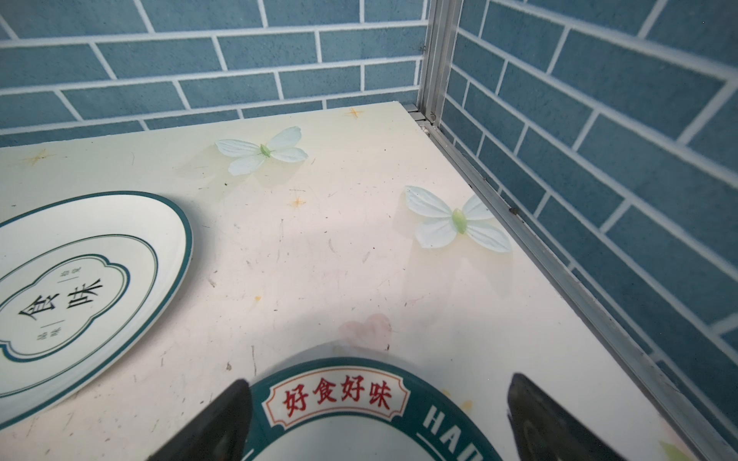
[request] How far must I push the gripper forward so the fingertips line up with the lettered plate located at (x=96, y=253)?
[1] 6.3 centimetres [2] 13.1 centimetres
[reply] [2] 13.1 centimetres
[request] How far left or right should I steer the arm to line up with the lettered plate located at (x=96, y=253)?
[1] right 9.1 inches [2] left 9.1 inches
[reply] [2] left 9.1 inches
